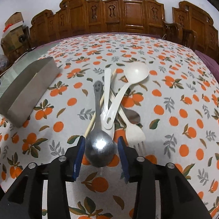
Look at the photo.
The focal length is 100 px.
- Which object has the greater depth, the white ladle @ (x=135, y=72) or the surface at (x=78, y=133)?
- I'd go with the white ladle @ (x=135, y=72).
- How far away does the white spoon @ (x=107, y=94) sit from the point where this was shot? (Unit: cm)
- It's roughly 17.3 cm from the lens.
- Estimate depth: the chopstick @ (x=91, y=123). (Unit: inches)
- Maybe 6.2 in.
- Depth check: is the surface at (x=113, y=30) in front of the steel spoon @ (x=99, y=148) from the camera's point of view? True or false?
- false
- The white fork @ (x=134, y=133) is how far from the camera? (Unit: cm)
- Roughly 12.7 cm from the viewpoint.
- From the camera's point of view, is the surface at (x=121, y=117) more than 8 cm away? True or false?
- true
